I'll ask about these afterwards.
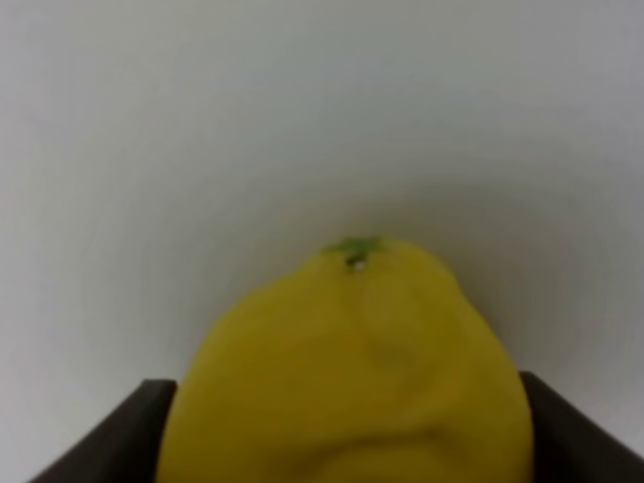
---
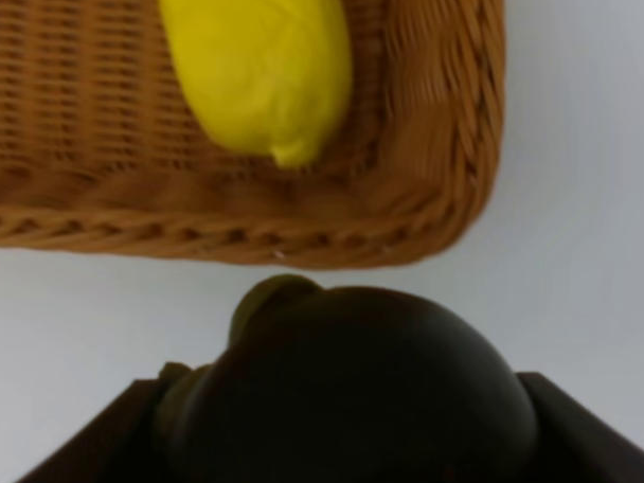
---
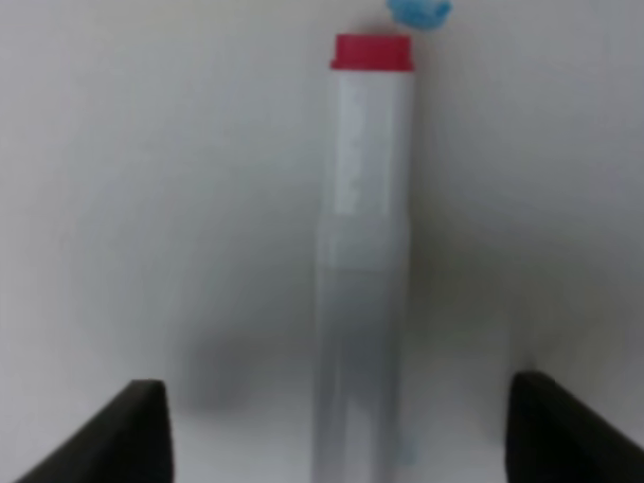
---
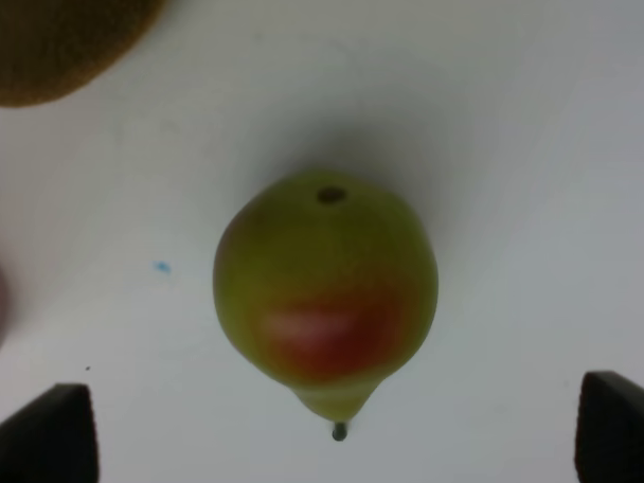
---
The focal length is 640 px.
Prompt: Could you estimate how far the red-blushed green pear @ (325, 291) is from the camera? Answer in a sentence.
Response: The camera is 16.8 cm from the red-blushed green pear @ (325, 291).

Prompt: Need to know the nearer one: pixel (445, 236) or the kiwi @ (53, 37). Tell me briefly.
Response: the kiwi @ (53, 37)

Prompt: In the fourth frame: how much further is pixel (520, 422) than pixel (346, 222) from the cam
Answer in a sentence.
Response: That's about 8.1 cm.

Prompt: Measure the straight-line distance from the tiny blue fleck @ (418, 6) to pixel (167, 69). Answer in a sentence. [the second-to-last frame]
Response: The distance is about 4.7 cm.

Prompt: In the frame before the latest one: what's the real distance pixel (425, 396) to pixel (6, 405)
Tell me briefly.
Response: Somewhere around 9.2 cm.

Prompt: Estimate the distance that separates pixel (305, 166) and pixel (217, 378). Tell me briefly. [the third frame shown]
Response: Roughly 5.0 cm in a straight line.

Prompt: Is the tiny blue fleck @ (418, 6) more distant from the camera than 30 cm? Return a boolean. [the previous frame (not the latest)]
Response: false

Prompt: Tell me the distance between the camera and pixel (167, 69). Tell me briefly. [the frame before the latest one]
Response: About 12.0 cm from the camera.

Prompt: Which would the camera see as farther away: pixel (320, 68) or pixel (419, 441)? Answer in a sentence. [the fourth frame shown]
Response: Pixel (419, 441) is deeper.

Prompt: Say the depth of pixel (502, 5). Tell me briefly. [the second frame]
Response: Close to 20.2 cm.

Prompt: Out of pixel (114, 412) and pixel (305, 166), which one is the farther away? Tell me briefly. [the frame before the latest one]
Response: Probably pixel (305, 166).

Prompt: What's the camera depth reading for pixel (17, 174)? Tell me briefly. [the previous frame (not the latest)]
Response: Estimated at 12.8 cm.

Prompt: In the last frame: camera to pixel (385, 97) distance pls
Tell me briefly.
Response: Estimated at 22.1 cm.

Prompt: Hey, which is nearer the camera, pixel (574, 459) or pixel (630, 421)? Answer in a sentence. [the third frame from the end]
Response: That's pixel (574, 459).

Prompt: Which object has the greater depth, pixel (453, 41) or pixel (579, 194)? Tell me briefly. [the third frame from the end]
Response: Pixel (579, 194), by depth.

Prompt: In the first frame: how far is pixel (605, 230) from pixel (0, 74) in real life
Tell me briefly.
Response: approx 12.3 cm

